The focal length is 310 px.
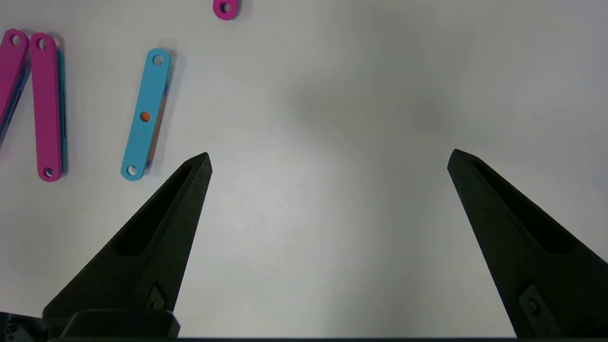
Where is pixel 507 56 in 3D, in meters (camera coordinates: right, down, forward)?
(0.180, -0.106, 0.275)

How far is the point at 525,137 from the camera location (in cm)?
28.4

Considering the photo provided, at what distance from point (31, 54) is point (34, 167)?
0.103 meters

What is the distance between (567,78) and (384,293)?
0.262 meters

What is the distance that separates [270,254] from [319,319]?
3.36 inches

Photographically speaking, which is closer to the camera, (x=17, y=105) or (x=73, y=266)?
(x=17, y=105)

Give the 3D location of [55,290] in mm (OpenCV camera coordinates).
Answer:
(-254, 117, 311)

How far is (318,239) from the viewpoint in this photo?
0.985ft

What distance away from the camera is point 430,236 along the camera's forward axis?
0.299m

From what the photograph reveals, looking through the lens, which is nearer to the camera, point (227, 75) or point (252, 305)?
point (227, 75)

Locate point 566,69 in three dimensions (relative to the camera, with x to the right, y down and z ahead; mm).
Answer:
(235, -95, 276)

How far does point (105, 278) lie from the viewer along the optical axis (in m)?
0.070

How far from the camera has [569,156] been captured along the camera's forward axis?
0.940ft

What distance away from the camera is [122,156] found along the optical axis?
0.290 meters

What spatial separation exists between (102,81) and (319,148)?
20.8 centimetres

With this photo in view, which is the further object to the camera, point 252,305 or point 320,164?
point 252,305

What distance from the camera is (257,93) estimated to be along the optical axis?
28.0 centimetres

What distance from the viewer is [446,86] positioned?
0.278m

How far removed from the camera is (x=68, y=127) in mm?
286

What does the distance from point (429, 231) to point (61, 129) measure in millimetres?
357

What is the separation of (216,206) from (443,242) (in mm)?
222
